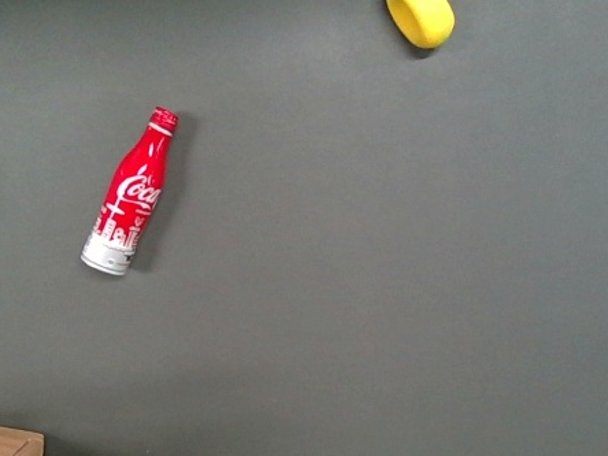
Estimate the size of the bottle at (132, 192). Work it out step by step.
Real size ≈ 18.7 cm
Endpoints: (99, 269), (169, 111)
Apparent size = √((169 - 99)² + (269 - 111)²) = 173 px
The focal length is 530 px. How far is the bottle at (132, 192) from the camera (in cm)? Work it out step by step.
Depth = focal length · real size / apparent size = 530 · 18.7 / 173 = 57.3 cm
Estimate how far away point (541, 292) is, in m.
0.65
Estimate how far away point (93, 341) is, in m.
0.65
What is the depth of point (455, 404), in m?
0.68
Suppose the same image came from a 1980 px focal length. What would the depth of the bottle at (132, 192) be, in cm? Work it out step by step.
Depth = focal length · real size / apparent size = 1980 · 18.7 / 173 = 214.0 cm
